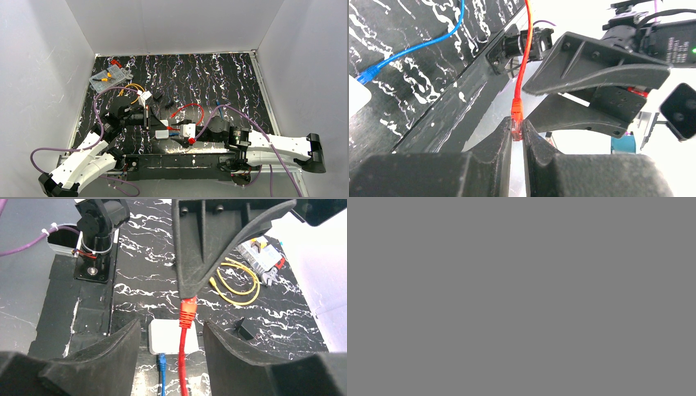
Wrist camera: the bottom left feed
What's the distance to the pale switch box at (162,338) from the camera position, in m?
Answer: about 0.362 meters
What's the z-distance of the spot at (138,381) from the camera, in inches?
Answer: about 13.0 inches
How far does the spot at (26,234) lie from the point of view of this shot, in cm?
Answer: about 37.3 centimeters
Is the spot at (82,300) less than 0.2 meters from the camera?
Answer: no
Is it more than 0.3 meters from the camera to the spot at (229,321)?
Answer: yes
